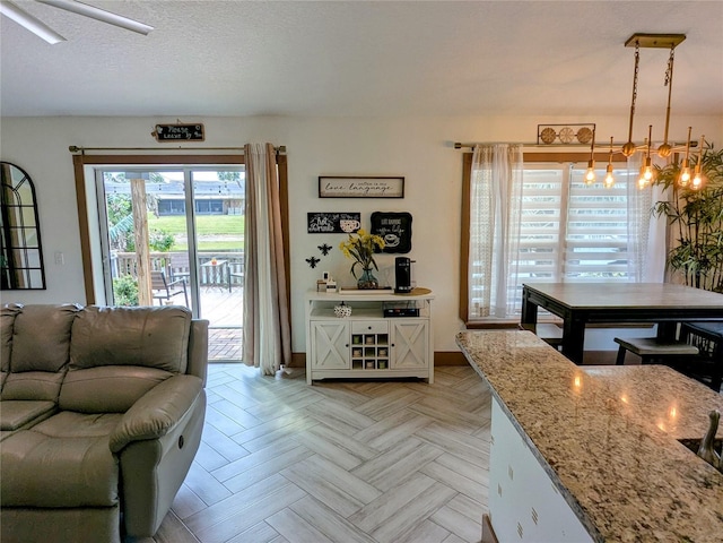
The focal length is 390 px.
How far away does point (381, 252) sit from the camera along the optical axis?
3789mm

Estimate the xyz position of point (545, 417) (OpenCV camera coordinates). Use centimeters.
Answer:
(47, 37, 100)

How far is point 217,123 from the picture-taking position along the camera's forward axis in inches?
144

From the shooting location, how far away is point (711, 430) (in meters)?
0.91

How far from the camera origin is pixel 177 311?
2.32 metres

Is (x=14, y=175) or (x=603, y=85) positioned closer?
(x=603, y=85)

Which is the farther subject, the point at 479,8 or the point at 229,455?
the point at 229,455

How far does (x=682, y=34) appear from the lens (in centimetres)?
222

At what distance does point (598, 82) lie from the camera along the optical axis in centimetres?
288

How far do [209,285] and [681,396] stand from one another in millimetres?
3804

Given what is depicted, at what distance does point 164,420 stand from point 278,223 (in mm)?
2192

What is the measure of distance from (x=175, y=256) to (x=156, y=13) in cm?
242

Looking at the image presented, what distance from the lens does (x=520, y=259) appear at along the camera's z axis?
12.4 feet

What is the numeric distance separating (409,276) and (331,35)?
2001 mm

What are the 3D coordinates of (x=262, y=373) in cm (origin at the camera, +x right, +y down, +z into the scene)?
(-94, 97, 374)

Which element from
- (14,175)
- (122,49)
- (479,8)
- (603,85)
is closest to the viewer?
(479,8)

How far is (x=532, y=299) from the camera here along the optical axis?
3148 mm

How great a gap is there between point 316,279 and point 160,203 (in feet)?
5.70

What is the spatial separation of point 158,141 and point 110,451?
291cm

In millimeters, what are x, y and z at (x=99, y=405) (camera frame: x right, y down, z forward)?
(-1388, 710, 2082)

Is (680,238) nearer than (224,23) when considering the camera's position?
No

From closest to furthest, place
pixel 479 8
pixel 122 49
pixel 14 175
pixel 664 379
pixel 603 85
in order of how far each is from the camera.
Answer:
1. pixel 664 379
2. pixel 479 8
3. pixel 122 49
4. pixel 603 85
5. pixel 14 175

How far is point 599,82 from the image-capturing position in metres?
2.88
